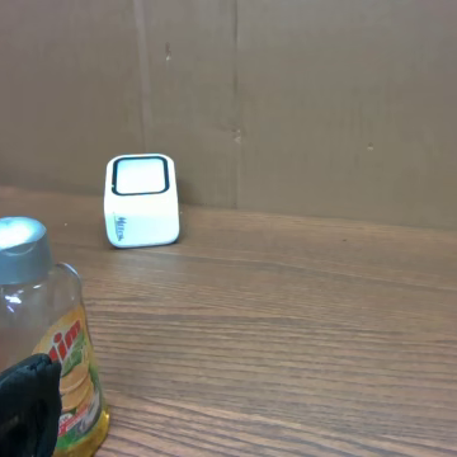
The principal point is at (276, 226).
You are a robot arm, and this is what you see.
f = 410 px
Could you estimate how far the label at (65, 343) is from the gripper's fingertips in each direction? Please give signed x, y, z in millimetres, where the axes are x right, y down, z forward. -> (-118, 30, 135)
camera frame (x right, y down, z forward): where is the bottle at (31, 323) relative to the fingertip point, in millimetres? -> (-129, 16, 120)
